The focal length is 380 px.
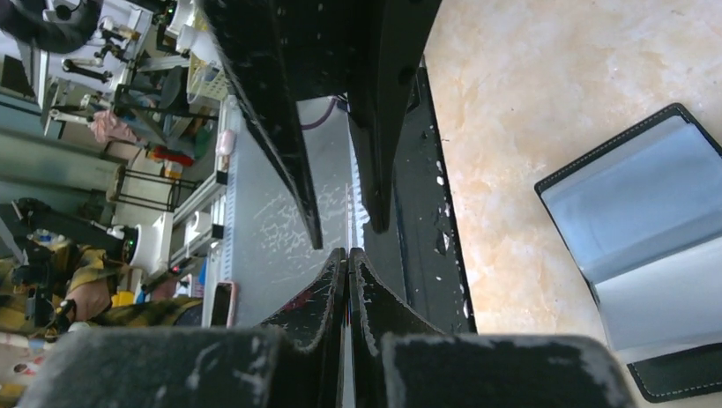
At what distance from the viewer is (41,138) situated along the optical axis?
3372 mm

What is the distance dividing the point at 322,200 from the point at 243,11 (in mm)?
418

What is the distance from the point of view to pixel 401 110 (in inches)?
6.06

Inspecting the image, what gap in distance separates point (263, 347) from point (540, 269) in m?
0.298

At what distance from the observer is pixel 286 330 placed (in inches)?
2.85

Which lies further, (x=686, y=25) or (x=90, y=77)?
(x=90, y=77)

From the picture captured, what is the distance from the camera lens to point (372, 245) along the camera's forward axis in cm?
43.0

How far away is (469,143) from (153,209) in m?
3.701

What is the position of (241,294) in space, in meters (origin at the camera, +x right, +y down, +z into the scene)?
(-0.201, 0.154, 0.643)

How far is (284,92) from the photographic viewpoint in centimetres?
13.5

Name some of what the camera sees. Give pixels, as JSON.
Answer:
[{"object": "thin credit card", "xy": [349, 223]}]

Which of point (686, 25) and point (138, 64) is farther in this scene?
point (138, 64)

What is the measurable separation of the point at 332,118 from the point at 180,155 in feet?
11.897

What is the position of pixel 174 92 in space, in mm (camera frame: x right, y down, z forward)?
(-1227, -732, 2491)

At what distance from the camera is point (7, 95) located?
3131 mm

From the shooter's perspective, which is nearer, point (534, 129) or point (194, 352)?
point (194, 352)

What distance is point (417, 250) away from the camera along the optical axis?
38.2 centimetres

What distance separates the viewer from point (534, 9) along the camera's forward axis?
342mm
